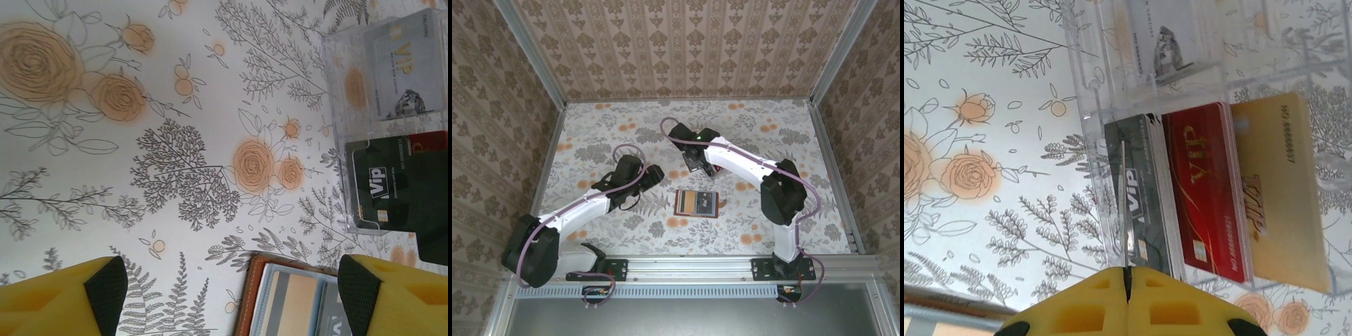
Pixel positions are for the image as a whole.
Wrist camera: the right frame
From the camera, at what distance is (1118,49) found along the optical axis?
0.667ft

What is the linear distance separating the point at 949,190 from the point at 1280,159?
0.175 meters

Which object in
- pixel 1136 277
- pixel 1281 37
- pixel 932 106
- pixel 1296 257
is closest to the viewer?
pixel 1136 277

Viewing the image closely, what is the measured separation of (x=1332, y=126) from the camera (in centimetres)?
25.6

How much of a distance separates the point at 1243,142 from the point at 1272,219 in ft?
0.123

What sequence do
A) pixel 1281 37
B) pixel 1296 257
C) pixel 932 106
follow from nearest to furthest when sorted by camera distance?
pixel 1296 257 → pixel 932 106 → pixel 1281 37

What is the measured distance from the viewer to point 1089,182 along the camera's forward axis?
203 millimetres

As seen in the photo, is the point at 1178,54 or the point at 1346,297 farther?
the point at 1346,297

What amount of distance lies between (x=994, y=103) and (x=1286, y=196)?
0.163 meters

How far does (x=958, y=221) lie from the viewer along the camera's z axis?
0.183m

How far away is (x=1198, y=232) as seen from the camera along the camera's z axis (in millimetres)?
168

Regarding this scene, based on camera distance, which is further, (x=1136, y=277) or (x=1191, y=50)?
(x=1191, y=50)

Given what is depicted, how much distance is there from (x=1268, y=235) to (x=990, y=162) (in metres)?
0.155

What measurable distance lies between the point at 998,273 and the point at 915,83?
0.119 meters

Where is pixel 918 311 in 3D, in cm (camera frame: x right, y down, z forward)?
(-11.3, 7.7, 17.0)

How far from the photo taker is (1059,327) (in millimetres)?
66

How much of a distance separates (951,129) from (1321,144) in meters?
0.266

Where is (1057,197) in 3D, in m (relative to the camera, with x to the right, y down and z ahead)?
(-0.044, 0.018, 0.198)

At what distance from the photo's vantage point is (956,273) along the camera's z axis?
18.4cm

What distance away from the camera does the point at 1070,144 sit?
0.198m

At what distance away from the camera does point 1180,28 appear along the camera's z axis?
0.467ft

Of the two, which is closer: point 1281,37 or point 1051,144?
point 1051,144

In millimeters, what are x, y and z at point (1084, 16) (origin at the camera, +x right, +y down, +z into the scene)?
(-27, -95, 197)
